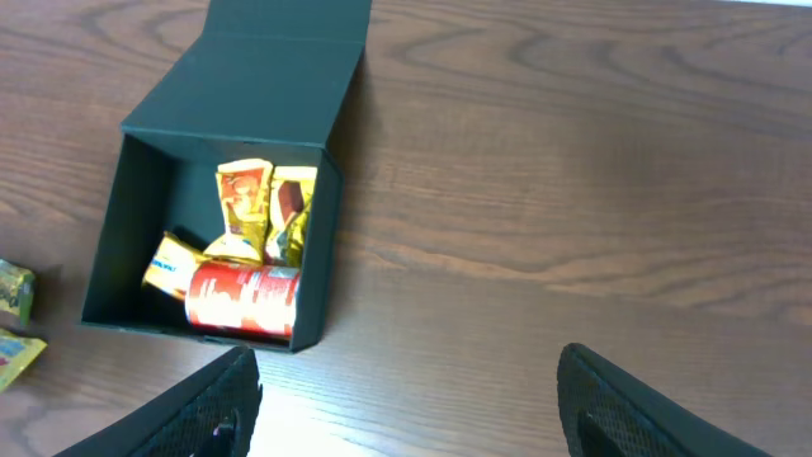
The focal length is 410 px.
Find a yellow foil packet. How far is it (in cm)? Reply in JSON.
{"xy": [175, 262], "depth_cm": 41.7}
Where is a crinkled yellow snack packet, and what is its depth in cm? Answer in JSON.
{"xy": [23, 279], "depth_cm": 42.6}
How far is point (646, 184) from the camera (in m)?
0.426
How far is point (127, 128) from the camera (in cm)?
38.4
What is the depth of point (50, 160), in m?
0.476
